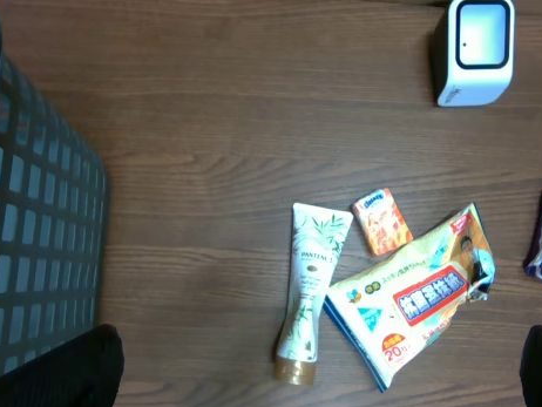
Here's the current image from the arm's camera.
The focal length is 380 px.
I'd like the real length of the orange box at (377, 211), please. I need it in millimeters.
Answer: 74 millimeters.
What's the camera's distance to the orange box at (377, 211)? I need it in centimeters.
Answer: 48.3 centimeters.
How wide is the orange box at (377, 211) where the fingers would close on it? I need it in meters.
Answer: 0.052 meters.
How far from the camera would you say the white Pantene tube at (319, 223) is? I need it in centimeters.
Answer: 48.1 centimeters.
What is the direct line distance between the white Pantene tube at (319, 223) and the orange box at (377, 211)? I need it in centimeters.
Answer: 7.4 centimeters.
